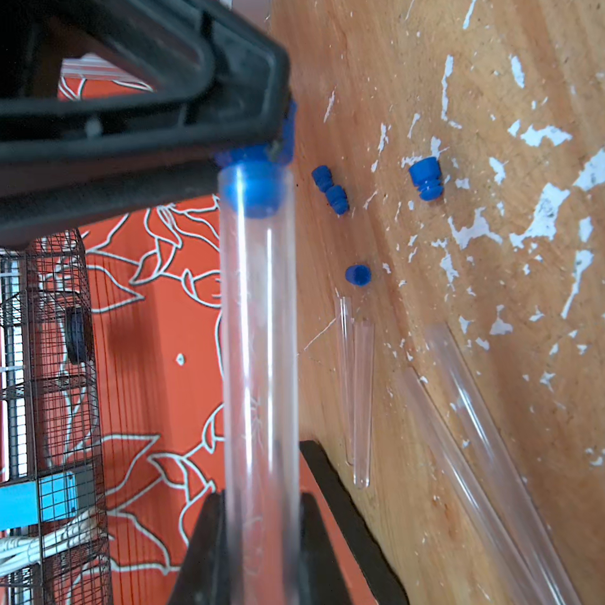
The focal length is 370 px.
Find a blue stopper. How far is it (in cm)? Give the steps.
Position in the image: (425, 171)
Edges: (420, 160), (435, 198)
Size in pixels = √((435 − 420)² + (198 − 160)²) = 41 px
Actual size ≈ 2.2 cm
Depth = focal length × actual size / size in pixels = 370 × 2.2 / 41 = 19.9 cm
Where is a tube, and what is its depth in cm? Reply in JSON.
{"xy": [559, 598], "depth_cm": 17.9}
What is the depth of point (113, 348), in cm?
66.2
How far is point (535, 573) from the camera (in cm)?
18.9
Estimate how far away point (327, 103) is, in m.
0.332
